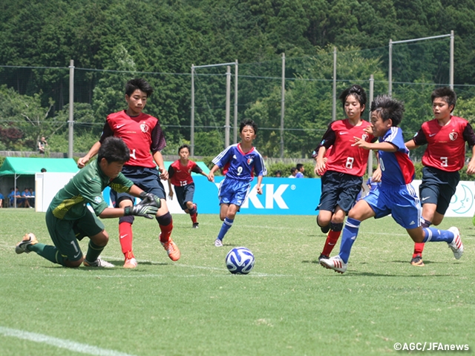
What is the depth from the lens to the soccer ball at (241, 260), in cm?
849.2
